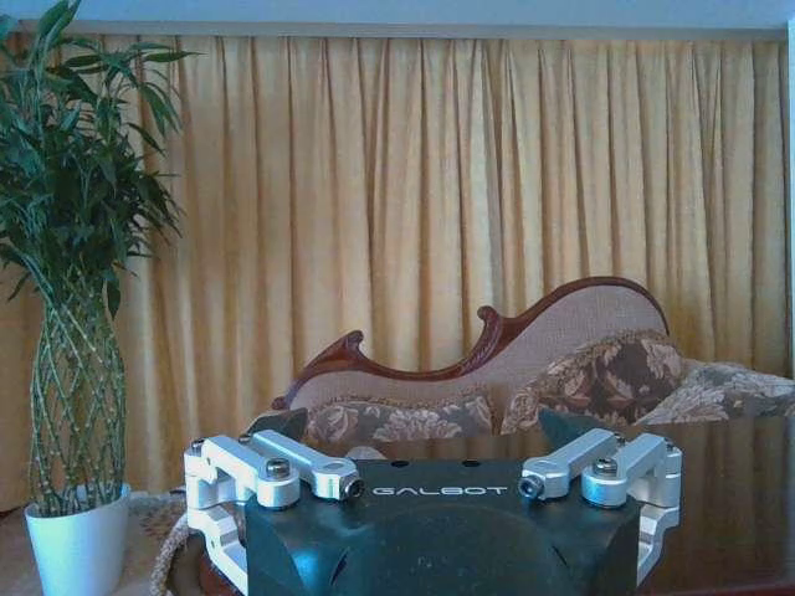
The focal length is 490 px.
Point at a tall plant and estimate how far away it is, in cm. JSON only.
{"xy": [83, 205], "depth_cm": 169.2}
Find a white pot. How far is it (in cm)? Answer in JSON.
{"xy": [78, 549], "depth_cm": 169.2}
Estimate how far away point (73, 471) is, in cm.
186.0
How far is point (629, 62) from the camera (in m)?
2.674
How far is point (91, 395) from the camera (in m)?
1.779
